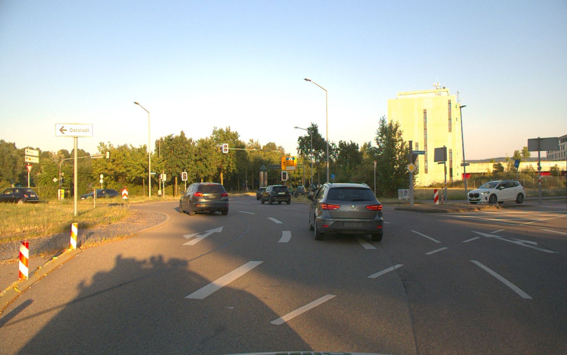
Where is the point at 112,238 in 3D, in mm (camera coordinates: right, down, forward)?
(-4341, 1512, 11793)

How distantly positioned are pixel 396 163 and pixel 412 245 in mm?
37166

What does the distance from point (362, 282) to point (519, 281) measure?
2.37 m

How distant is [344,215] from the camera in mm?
11115

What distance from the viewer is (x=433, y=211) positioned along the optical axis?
23767 millimetres

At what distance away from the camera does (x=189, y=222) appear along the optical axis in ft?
58.1

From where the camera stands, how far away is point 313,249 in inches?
408

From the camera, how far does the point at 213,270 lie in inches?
309

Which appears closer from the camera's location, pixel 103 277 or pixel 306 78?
pixel 103 277

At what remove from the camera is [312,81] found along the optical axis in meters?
41.6

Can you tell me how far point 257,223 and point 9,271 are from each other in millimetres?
10167

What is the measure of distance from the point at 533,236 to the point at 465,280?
7.09m

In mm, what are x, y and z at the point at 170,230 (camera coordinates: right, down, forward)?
(-3573, 1614, 14467)

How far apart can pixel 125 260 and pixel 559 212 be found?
70.1 ft

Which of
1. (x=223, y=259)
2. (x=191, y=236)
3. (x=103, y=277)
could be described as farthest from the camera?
(x=191, y=236)

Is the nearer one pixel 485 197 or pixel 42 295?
pixel 42 295

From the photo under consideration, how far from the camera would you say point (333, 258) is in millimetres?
9191

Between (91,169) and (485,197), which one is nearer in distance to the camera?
(485,197)

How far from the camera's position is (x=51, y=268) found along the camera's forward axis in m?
7.10

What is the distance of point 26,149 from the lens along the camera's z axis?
43.4 m

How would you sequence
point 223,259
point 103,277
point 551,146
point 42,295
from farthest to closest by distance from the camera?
point 551,146
point 223,259
point 103,277
point 42,295

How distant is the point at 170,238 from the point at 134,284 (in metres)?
5.64

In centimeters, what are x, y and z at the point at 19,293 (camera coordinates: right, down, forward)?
(-361, 152, 641)
